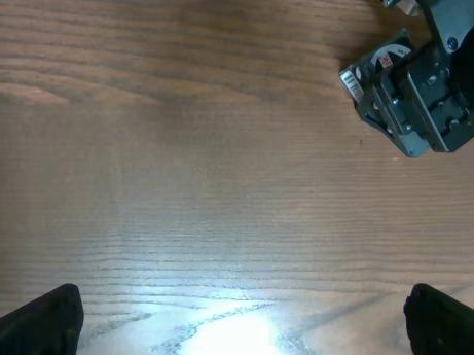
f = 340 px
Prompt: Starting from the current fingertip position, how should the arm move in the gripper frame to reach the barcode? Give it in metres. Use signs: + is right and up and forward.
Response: 0.095, 0.028, 0.241

